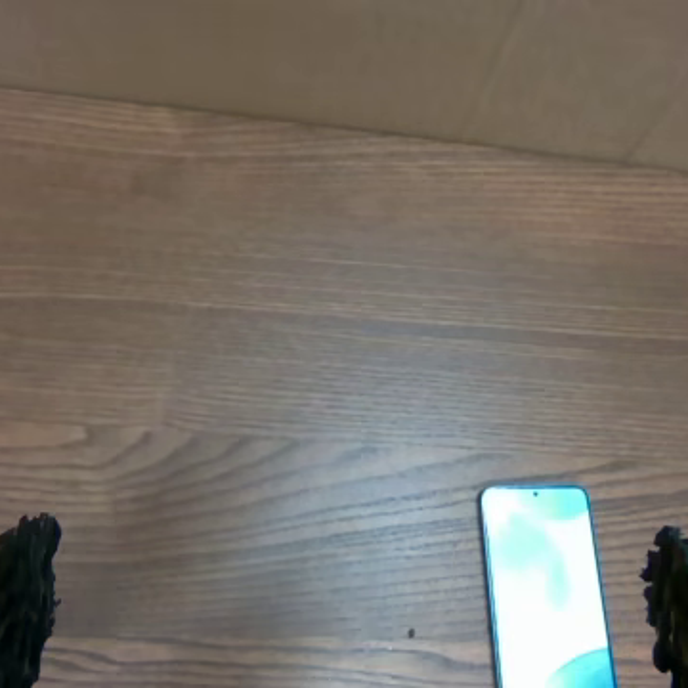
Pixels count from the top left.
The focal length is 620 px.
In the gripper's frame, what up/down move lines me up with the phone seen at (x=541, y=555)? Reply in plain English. For the arm to point straight at the phone seen at (x=541, y=555), its up/down shift in the gripper frame is 22.7 centimeters down.
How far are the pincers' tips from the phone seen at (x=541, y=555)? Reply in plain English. The gap from the gripper tips to the phone seen at (x=541, y=555) is around 34.4 centimeters.
